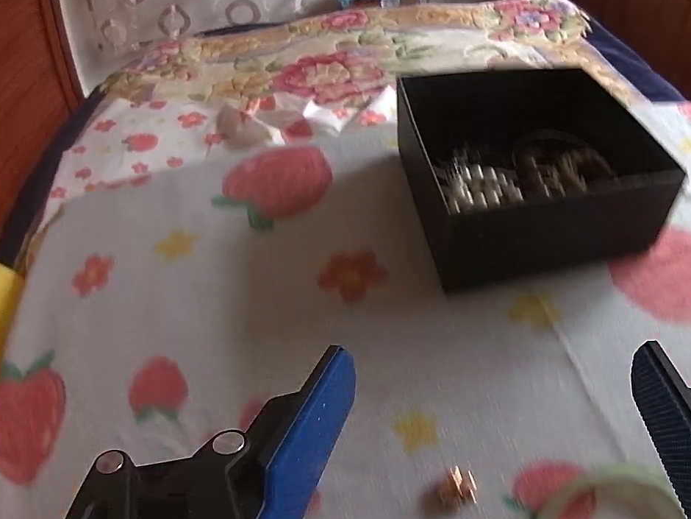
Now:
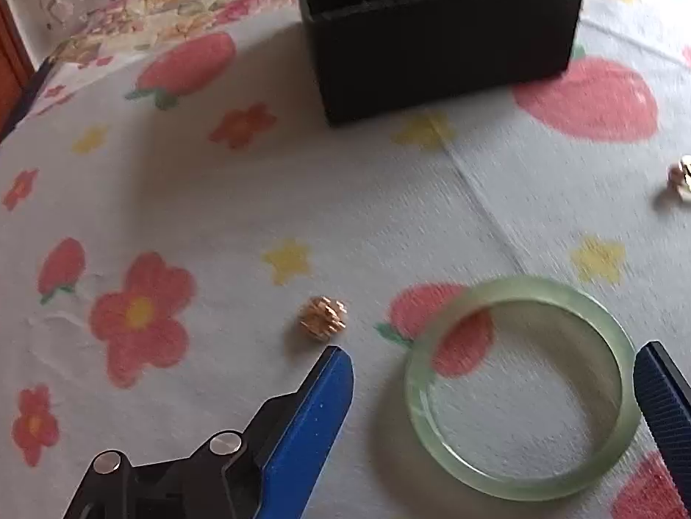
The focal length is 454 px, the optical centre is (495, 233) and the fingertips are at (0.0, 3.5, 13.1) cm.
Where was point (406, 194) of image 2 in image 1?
[521, 374]
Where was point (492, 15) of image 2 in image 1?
[608, 209]
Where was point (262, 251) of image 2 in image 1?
[390, 418]
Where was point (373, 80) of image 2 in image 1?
[494, 261]
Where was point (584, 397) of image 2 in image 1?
out of view
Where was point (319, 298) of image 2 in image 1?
[452, 471]
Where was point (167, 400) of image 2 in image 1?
out of view
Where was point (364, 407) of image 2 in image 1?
out of view
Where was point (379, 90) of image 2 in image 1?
[497, 268]
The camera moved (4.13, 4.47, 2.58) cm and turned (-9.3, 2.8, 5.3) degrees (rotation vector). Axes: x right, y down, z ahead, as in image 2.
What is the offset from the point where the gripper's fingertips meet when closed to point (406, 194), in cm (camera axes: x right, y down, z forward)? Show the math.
Match in image 1: (521, 374)
Lens distortion: small
With the camera's turn undone = (521, 374) rotated by (9.3, -2.8, -5.3) degrees = (507, 294)
Parallax in x = 507 − 406 = 101 px
Pixels from centre = 507 − 495 = 12 px
Depth = (focal length × move right − pixels from centre × move ahead) ÷ parallax = (454 × 4.13 − 12 × 2.58) ÷ 101 = (1875.02 − 30.96) ÷ 101 = 1844.06 ÷ 101 = 18.3 cm
Right of the camera = (x − centre x) × depth ÷ focal length = (406 − 495) × 18.3 ÷ 454 = -3.6 cm
Down from the camera = (y − centre y) × depth ÷ focal length = (194 − 233) × 18.3 ÷ 454 = -1.6 cm
From the fingertips = (right, down, depth) − fingertips = (-3.6, -1.6, 18.3) − (0.0, 3.5, 13.1) = (-3.6, -5.1, 5.2) cm
Would closing now pinch that exact spot? no
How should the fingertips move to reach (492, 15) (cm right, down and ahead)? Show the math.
Match in image 1: (608, 209)
Lens distortion: too large to triangulate
Estimated depth ≈ 18.1 cm
Right of the camera ≈ -0.1 cm
Down from the camera ≈ -9.5 cm
From the fingertips = (right, down, depth) − fingertips = (-0.1, -9.5, 18.1) − (0.0, 3.5, 13.1) = (-0.1, -13.0, 5.0) cm
Would closing now pinch that exact spot? no
